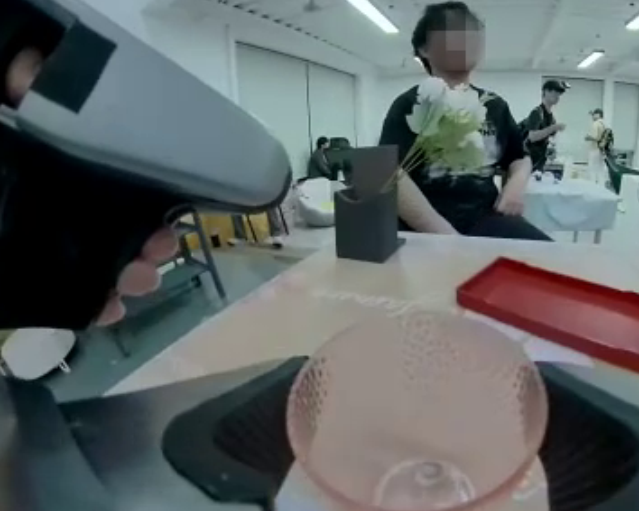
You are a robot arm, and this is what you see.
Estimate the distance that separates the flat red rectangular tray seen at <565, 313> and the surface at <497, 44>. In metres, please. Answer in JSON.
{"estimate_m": 4.70}

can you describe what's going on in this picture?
it's a bright indoor room with a table in front of the camera, and someone in a dark top is sitting on the far side of it. the table has a few items on it, and a gloved hand is visible on the left. more people and another table are in the background.

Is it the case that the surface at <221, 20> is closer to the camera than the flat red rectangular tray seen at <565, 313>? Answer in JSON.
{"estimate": false}

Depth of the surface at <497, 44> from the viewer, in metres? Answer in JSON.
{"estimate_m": 2.74}

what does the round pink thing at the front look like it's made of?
it looks like clear pink-tinted glass or plastic with a bumpy texture.

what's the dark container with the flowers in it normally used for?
a container like that is normally used for holding small things upright, like pens or stems.

